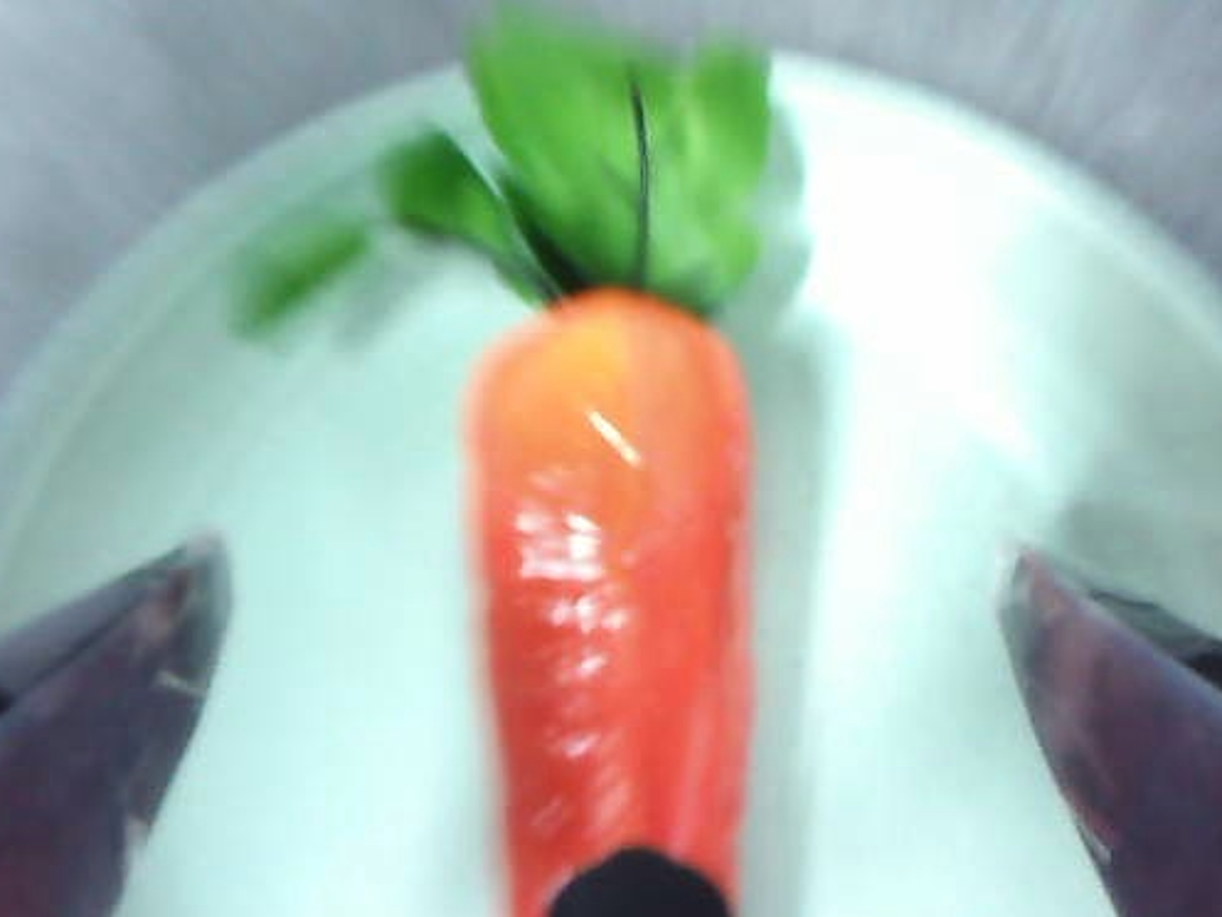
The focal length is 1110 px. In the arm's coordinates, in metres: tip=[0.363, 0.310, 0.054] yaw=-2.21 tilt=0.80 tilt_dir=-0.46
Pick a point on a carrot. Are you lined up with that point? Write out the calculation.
Carrot: at (614, 550)
Spot straight below the gripper: (621, 564)
Error right in the picture ≈ 0.000 m
Error up in the picture ≈ 0.002 m
Picture right, in the arm's axes = (cos(yaw), sin(yaw)) = (cos(-2.21), sin(-2.21)) = (-0.597, -0.803)
Picture up, in the arm's axes = (-sin(yaw), cos(yaw)) = (0.803, -0.597)
Move = error right × picture right + error up × picture up = 0.000 × (-0.597, -0.803) + 0.002 × (0.803, -0.597) = (0.002, -0.001) m
New position = tip + move = (0.363, 0.310) + (0.002, -0.001) = (0.365, 0.309) m
Distance to move = √(0.002² + (-0.001)²) = 0.002 m
Lined up (within 0.02 m)? 0.002 < 0.02, so yes
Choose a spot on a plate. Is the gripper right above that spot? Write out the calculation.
Plate: at (996, 454)
Spot straight below the gripper: (621, 564)
Error right in the picture ≈ 0.051 m
Error up in the picture ≈ 0.023 m
Picture right, in the arm's axes = (cos(yaw), sin(yaw)) = (cos(-2.21), sin(-2.21)) = (-0.597, -0.803)
Picture up, in the arm's axes = (-sin(yaw), cos(yaw)) = (0.803, -0.597)
Move = error right × picture right + error up × picture up = 0.051 × (-0.597, -0.803) + 0.023 × (0.803, -0.597) = (-0.012, -0.055) m
New position = tip + move = (0.363, 0.310) + (-0.012, -0.055) = (0.351, 0.255) m
Distance to move = √((-0.012)² + (-0.055)²) = 0.056 m
Lined up (within 0.02 m)? 0.056 ≥ 0.02, so no
